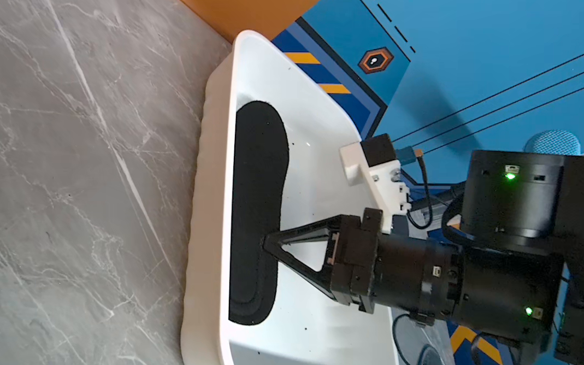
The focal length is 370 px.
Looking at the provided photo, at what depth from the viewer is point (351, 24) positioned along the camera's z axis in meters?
0.53

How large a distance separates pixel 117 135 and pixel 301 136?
0.28m

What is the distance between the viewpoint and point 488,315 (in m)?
0.30

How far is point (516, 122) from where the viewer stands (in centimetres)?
71.7

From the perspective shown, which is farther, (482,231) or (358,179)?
(358,179)

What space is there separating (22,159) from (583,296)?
0.38 metres

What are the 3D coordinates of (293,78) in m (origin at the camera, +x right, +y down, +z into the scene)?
(-0.003, -0.117, 0.459)

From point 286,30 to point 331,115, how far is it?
0.424 feet

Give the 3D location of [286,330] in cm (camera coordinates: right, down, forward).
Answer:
(-0.9, 14.3, 38.6)

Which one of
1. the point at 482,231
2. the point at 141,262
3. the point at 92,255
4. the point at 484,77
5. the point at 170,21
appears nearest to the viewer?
the point at 92,255

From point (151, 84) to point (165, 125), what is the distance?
4.4 centimetres

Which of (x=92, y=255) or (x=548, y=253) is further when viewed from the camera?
(x=548, y=253)

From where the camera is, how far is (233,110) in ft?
1.06

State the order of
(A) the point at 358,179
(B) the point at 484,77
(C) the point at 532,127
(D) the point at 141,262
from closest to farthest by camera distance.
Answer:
(D) the point at 141,262
(A) the point at 358,179
(B) the point at 484,77
(C) the point at 532,127

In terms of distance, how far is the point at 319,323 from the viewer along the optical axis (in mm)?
436

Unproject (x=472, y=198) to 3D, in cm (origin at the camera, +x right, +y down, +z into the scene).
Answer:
(12.6, 1.2, 31.1)

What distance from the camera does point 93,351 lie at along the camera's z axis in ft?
0.73

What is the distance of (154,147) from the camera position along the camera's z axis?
0.33m

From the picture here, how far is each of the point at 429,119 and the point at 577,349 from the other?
47.8 cm

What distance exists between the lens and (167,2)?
417 mm

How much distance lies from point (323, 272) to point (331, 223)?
42mm

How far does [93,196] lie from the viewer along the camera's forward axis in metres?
0.26

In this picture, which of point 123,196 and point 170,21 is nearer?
point 123,196
